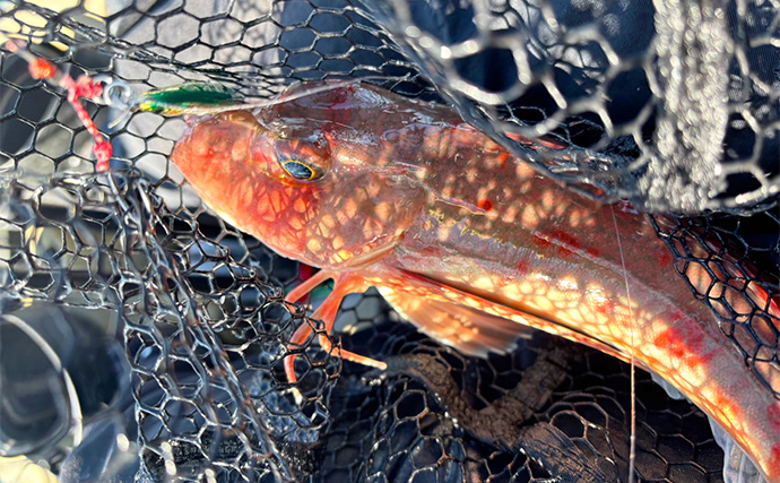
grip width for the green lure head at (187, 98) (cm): 0.9
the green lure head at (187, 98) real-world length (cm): 3.2
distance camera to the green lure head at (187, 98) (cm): 26.2
